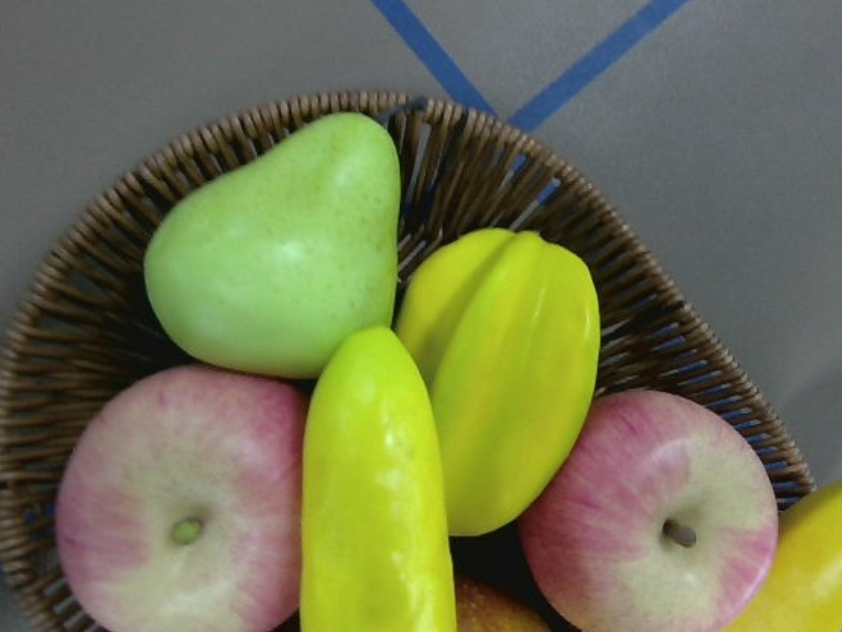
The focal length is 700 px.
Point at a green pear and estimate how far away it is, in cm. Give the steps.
Pixel: (272, 263)
Opposite edges: (168, 334), (399, 198)
Apparent size = sqrt((399 - 168)^2 + (334 - 198)^2) = 268 px
Real size ≈ 8.0 cm
Distance = focal length * real size / apparent size = 700 * 8.0 / 268 = 20.9 cm
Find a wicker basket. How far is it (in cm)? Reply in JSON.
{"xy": [84, 336], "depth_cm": 23.0}
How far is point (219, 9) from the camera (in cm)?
26.6
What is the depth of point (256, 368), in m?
0.201
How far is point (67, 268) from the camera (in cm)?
22.0
